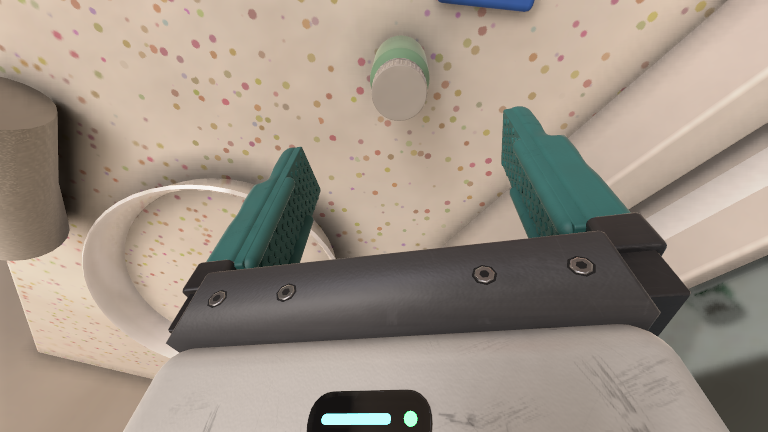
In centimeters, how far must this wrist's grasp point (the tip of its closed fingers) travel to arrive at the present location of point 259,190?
6.8

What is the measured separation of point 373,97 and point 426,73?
2.21 inches

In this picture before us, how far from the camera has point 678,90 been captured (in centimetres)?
27.5

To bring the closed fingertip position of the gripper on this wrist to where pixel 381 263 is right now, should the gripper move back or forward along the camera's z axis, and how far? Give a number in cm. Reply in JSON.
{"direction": "back", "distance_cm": 8.2}

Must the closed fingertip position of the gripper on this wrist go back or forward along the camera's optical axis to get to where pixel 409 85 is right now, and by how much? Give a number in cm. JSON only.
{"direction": "forward", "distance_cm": 10.1}

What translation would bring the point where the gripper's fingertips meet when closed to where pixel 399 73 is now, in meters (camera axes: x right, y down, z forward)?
(0.004, -0.085, 0.095)

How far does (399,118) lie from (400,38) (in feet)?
0.288

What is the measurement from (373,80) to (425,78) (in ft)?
0.146

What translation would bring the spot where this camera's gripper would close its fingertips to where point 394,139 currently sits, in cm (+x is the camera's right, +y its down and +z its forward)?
(0.5, -6.6, 23.3)

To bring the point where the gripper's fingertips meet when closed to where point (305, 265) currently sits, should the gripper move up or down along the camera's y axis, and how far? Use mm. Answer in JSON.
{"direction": "down", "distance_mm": 43}

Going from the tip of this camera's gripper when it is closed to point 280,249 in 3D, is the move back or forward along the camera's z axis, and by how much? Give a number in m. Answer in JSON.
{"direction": "back", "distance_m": 0.033}

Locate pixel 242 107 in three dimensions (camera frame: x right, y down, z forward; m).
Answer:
(-0.171, -0.131, 0.365)

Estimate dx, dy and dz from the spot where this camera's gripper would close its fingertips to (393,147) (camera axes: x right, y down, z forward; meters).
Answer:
(0.004, -0.058, 0.240)

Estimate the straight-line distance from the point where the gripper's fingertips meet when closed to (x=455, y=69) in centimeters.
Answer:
22.7

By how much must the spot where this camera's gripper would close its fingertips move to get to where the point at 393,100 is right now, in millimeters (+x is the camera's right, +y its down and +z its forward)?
(-1, -69, 109)

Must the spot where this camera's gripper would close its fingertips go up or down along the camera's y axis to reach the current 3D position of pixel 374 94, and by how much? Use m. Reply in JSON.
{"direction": "up", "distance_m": 0.073}

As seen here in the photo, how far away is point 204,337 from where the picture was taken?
64 mm

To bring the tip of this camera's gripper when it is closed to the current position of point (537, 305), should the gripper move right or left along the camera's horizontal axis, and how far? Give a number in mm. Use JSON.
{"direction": "right", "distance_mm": 18}

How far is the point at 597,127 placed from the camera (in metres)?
0.335

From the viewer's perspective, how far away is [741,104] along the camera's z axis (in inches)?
9.42
